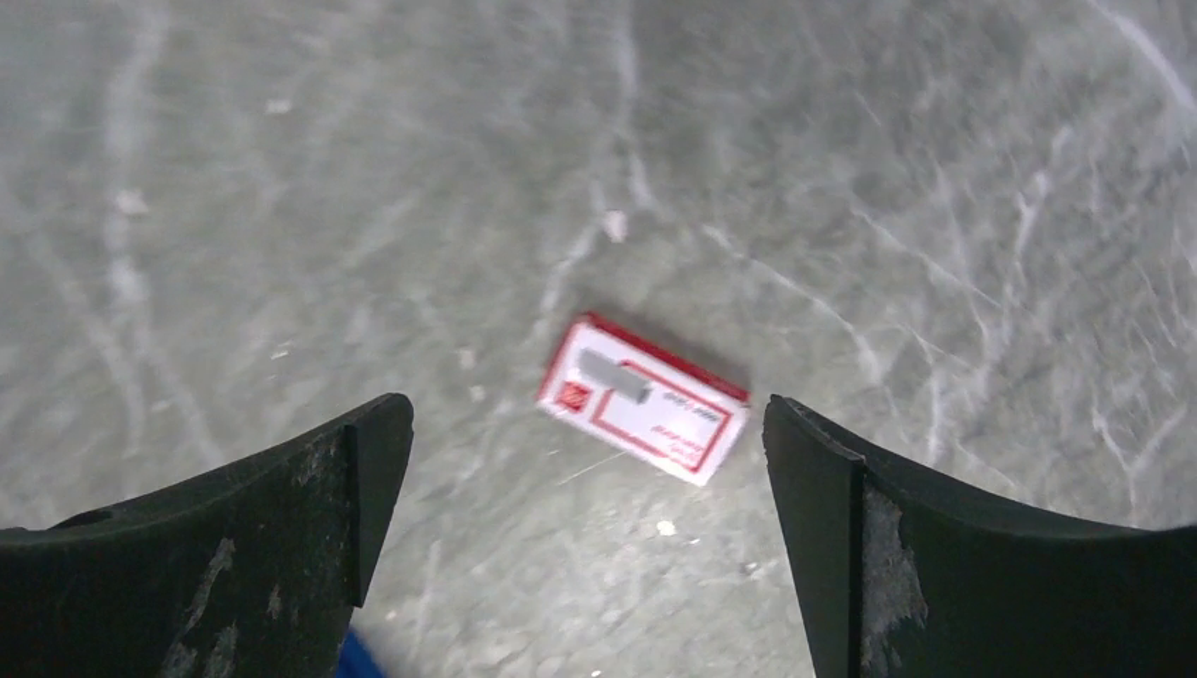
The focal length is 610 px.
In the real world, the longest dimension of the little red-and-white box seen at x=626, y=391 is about 0.071 metres.
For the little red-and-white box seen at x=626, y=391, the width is 0.039 metres.
